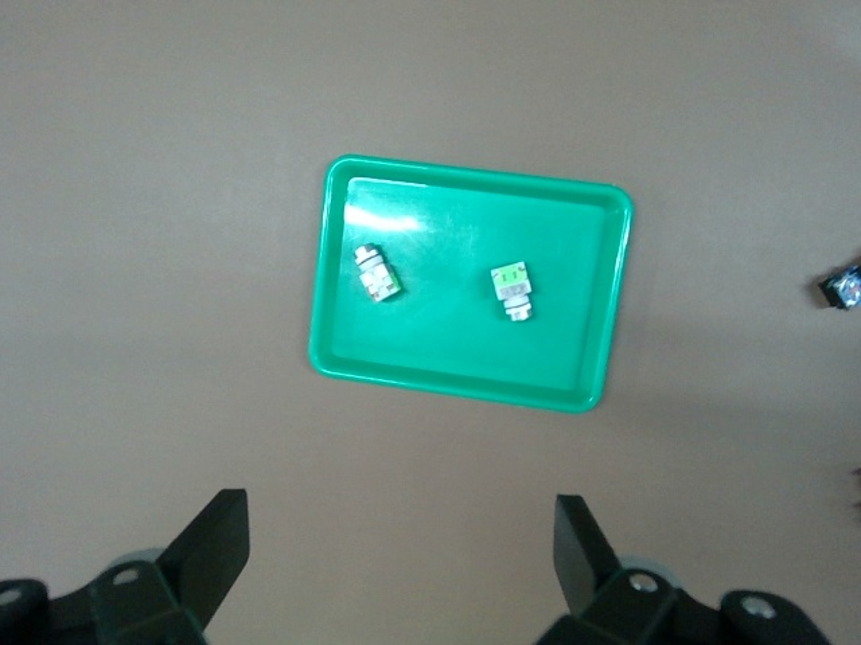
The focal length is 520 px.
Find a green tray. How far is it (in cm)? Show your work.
Pixel: (447, 225)
Endpoints: (319, 260), (616, 302)
Size in pixels = √((616 - 319)² + (302 - 260)²) = 300 px
Physical size ≈ 33.5 cm
Depth = focal length · physical size / size in pixels = 520 · 33.5 / 300 = 58.1 cm
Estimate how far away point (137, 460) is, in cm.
66.9
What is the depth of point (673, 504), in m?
0.62
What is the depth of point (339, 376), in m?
0.61
